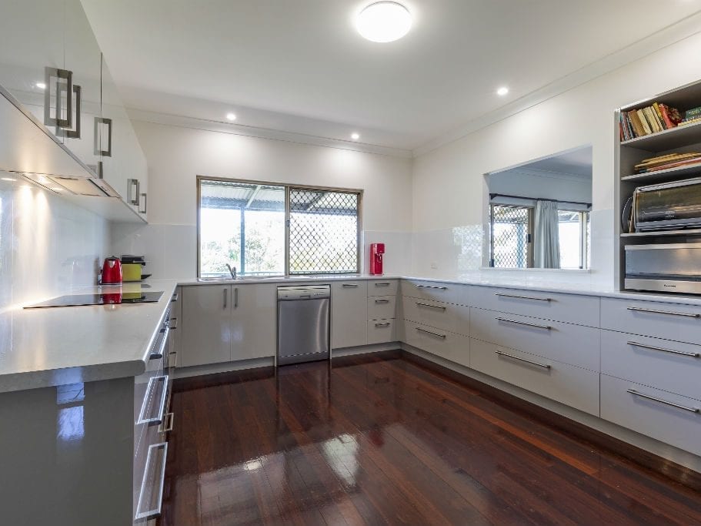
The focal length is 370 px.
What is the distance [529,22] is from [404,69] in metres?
0.88

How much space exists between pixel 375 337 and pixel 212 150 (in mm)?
2612

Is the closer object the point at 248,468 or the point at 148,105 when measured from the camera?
the point at 248,468

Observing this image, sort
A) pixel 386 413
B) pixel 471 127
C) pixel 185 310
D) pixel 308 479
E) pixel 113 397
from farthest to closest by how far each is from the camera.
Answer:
pixel 471 127, pixel 185 310, pixel 386 413, pixel 308 479, pixel 113 397

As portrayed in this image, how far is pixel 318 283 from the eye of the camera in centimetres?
380

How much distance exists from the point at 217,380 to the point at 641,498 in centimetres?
293

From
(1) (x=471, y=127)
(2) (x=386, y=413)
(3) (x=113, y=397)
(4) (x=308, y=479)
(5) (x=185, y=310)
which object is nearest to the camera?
(3) (x=113, y=397)

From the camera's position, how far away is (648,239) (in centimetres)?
230

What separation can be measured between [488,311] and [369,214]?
2.09 metres

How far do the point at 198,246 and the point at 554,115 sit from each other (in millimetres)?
3488

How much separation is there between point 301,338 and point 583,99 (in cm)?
317

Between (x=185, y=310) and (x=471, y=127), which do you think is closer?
(x=185, y=310)

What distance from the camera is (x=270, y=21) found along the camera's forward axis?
88.3 inches

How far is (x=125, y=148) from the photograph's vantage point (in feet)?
7.26

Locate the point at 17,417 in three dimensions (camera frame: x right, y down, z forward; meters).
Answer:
(-0.63, 0.29, 0.71)

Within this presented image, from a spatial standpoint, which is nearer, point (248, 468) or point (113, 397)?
point (113, 397)

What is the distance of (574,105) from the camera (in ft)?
9.46

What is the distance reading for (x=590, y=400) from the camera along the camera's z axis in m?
2.22

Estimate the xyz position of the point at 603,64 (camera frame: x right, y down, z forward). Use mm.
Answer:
(1819, -1425, 2626)

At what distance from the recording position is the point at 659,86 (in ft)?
7.69

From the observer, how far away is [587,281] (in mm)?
2750

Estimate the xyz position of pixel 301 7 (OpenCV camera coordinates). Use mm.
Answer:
(-278, -1451, 2106)

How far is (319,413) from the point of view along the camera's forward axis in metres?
2.52
